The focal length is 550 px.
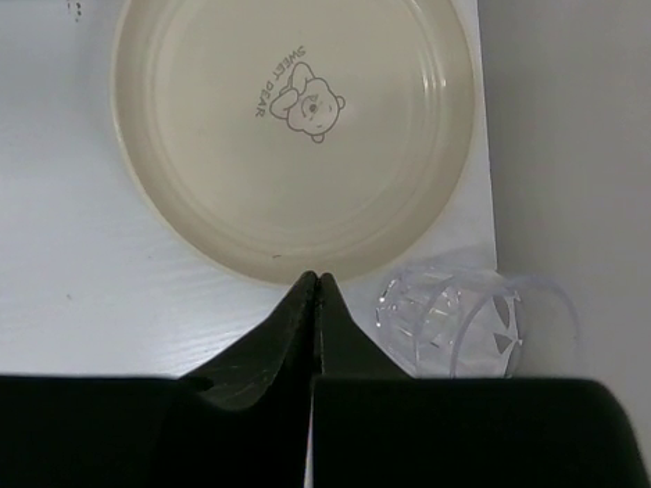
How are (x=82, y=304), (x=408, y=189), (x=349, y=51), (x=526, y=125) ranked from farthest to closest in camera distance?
(x=526, y=125) > (x=408, y=189) > (x=349, y=51) > (x=82, y=304)

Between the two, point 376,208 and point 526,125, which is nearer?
point 376,208

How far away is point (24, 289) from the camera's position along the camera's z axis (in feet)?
0.834

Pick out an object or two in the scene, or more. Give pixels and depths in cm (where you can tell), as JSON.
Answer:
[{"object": "small clear plastic cup", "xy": [472, 323]}, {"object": "cream round plate", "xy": [296, 81], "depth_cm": 28.8}]

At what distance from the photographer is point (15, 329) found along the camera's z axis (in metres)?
0.256

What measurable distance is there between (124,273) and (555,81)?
27.1cm

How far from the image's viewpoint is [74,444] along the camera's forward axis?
3.3 centimetres

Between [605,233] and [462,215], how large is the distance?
8.5cm

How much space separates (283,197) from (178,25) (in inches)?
3.99

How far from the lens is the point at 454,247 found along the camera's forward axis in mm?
350

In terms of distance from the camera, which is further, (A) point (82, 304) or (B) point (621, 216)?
(B) point (621, 216)

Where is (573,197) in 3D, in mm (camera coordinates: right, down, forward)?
(154, -29, 333)

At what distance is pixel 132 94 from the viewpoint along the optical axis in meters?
0.255

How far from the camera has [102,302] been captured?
269 mm

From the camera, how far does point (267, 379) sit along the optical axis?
81 mm

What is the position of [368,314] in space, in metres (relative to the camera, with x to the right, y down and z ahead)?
(0.026, 0.042, 0.331)

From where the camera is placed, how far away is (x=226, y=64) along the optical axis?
0.894 feet

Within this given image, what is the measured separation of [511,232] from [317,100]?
6.59 inches
